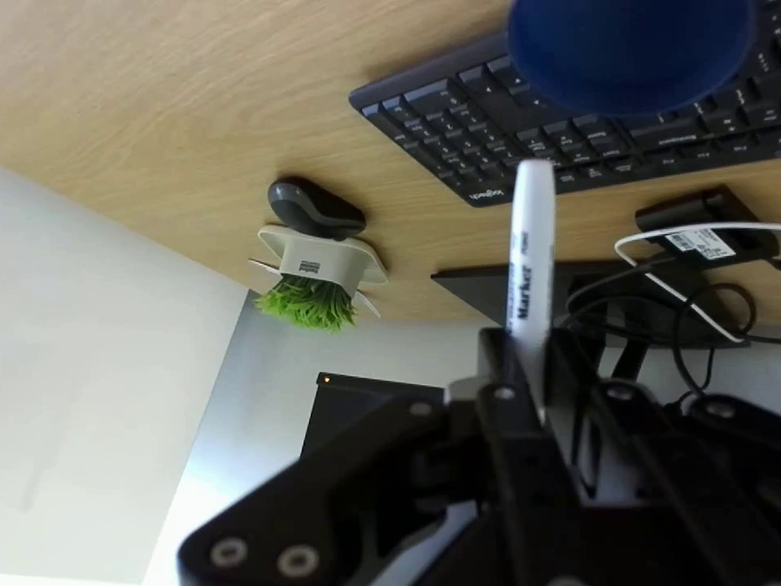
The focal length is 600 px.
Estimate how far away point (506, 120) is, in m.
0.363
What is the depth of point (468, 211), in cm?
53.4
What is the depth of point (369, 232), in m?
0.636
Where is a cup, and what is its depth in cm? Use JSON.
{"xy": [631, 57], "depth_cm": 22.1}
